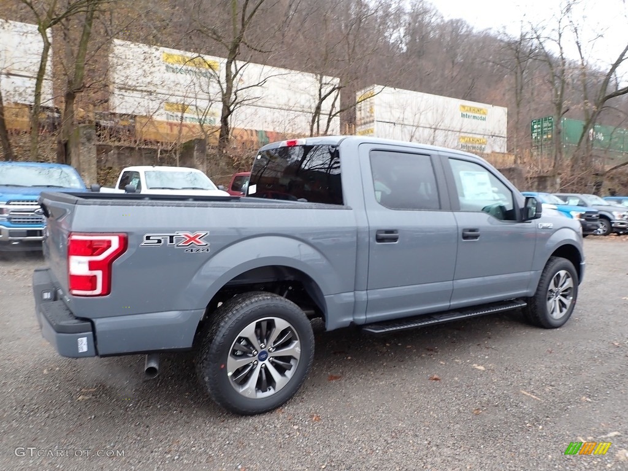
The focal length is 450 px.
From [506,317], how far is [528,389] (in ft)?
6.88

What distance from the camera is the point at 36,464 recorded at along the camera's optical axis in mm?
2549

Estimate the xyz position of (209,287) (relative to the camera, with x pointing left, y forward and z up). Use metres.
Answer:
(0.67, 2.86, -0.34)

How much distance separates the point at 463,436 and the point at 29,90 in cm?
1713

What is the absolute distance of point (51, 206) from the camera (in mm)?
3057

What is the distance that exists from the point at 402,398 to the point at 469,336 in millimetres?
1780

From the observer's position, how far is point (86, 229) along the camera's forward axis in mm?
2480

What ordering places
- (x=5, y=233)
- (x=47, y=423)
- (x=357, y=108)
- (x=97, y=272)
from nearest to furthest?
(x=97, y=272) → (x=47, y=423) → (x=5, y=233) → (x=357, y=108)

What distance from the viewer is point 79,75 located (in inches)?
540

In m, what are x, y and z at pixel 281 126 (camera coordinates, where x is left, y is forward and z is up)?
(1.45, 20.06, 4.90)

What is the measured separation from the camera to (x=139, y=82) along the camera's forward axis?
16.0 meters

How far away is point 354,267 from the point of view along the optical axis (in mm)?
3465

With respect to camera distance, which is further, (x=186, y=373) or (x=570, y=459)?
(x=186, y=373)

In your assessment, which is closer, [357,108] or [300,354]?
[300,354]

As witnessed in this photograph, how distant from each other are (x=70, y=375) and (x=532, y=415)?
143 inches

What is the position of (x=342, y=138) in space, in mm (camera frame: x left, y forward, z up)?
(-238, 3721, 811)

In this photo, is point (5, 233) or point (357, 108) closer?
point (5, 233)

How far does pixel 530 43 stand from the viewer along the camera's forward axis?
88.5 feet

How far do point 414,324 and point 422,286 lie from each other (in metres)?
0.34

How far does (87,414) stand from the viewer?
10.3ft

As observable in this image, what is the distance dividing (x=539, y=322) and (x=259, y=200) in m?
3.39

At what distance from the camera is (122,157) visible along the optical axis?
16859 millimetres

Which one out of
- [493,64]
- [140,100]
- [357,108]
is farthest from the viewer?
[493,64]
